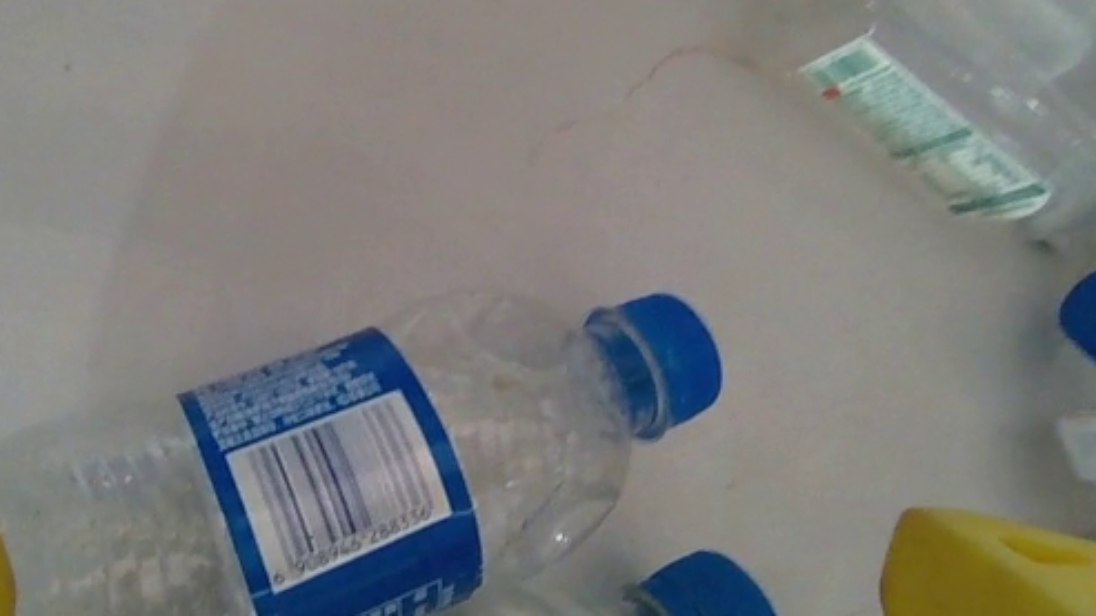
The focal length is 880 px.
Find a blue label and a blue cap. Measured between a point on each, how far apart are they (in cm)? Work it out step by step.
Blue label: at (327, 454), depth ~ 15.1 cm
Blue cap: at (663, 354), depth ~ 18.8 cm
Offset in the image plane ~ 6.9 cm
Depth offset = 18.8 - 15.1 = 3.7 cm
Total distance = sqrt(offset in the image plane**2 + depth offset**2) = sqrt(6.9**2 + 3.7**2) = 7.8 cm
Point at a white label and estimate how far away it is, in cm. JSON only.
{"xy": [885, 101], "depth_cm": 24.0}
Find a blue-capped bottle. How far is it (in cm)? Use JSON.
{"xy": [218, 539], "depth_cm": 14.1}
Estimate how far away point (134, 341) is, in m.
0.202
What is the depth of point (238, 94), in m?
0.227
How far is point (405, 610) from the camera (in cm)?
15.6
